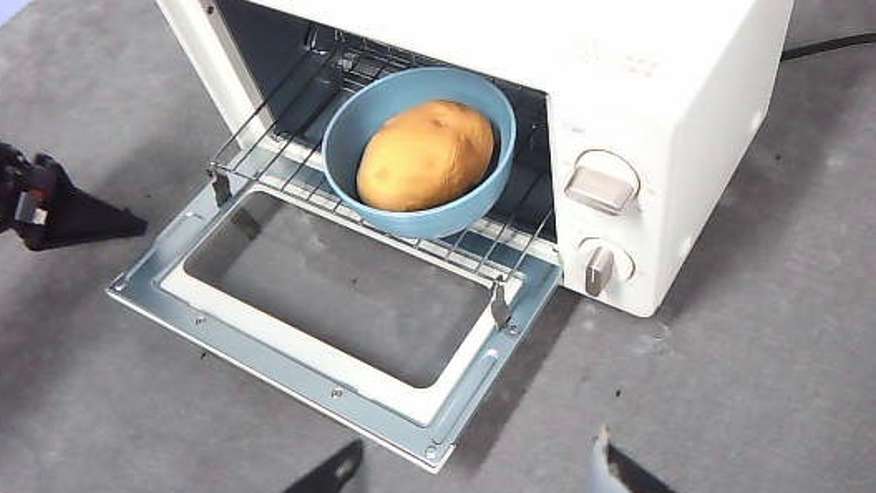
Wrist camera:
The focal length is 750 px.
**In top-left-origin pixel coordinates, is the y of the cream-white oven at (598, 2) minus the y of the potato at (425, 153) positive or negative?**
negative

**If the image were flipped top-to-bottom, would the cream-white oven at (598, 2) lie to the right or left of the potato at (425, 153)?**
right

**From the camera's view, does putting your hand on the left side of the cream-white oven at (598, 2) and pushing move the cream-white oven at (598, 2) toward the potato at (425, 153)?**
no

